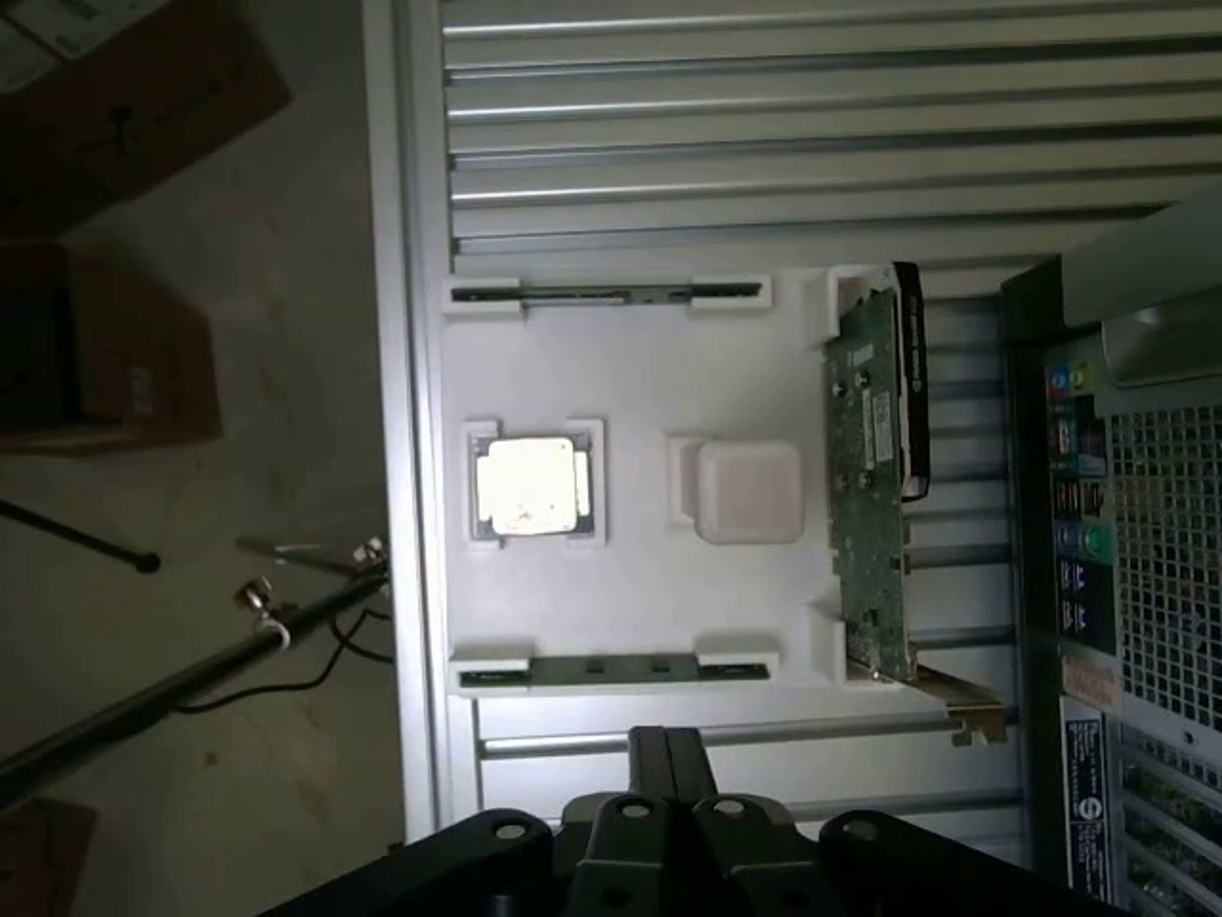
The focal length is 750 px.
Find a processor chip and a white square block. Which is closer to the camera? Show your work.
Processor chip: at (531, 484), depth ≈ 33.4 cm
White square block: at (745, 488), depth ≈ 20.6 cm
Depths: 20.6 < 33.4
Closer: white square block
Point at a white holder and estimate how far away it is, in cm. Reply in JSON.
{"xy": [631, 384], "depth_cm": 34.8}
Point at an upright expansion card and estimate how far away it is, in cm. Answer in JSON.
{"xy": [873, 480], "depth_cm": 29.5}
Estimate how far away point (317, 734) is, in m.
1.215
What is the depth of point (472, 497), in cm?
33.9
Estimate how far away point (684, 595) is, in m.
0.348
